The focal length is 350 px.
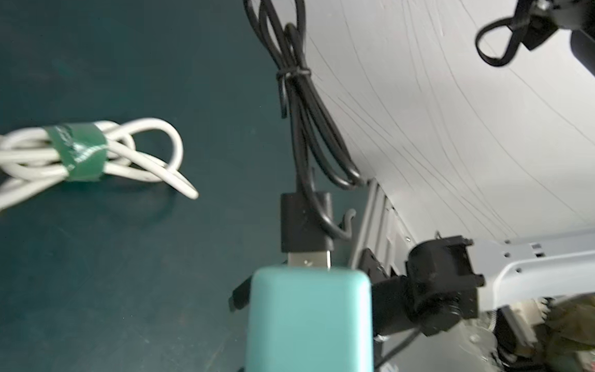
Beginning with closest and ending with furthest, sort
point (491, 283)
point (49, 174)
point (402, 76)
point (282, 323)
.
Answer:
point (282, 323) → point (49, 174) → point (491, 283) → point (402, 76)

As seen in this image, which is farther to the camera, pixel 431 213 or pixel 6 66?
pixel 431 213

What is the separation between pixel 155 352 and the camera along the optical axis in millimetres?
232

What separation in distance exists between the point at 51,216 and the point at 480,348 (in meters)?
0.878

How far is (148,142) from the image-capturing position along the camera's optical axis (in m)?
0.301

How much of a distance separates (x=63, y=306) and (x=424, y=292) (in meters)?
0.333

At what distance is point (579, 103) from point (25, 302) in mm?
736

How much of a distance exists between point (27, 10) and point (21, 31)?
0.076ft

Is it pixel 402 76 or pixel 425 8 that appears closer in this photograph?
pixel 425 8

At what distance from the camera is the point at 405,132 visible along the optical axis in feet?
2.170

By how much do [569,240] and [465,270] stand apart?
111mm

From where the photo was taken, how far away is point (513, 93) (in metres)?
0.584

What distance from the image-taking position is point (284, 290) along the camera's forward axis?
7.8cm

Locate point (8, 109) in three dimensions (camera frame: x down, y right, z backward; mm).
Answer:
(-45, -184, -226)

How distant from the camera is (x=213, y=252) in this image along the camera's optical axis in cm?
30.6

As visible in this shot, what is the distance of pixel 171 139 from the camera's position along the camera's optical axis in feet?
1.058

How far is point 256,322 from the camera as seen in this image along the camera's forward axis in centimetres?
7.7

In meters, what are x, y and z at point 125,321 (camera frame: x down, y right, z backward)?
(0.082, -0.112, -0.226)

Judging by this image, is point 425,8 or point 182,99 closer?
point 182,99

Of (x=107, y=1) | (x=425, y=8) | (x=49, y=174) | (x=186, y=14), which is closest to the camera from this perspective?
(x=49, y=174)

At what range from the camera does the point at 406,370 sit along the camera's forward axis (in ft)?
1.580

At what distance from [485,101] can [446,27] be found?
0.450 feet

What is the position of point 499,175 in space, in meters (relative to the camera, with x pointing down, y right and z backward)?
(-0.018, 0.381, -0.647)
